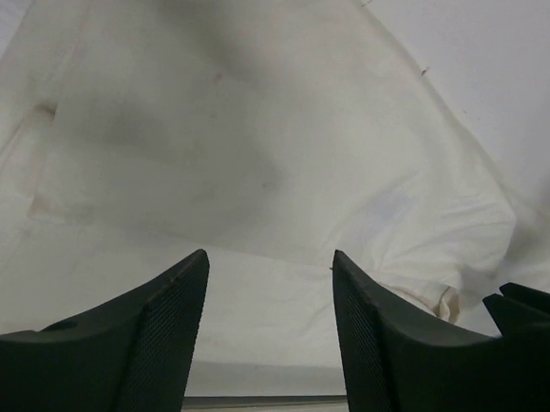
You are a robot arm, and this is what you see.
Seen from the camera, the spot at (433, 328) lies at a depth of 7 cm.
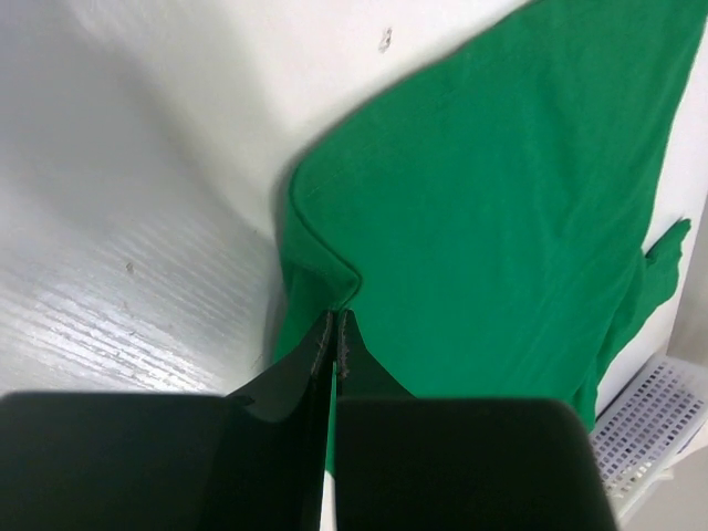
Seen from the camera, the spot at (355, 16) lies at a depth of 14 cm.
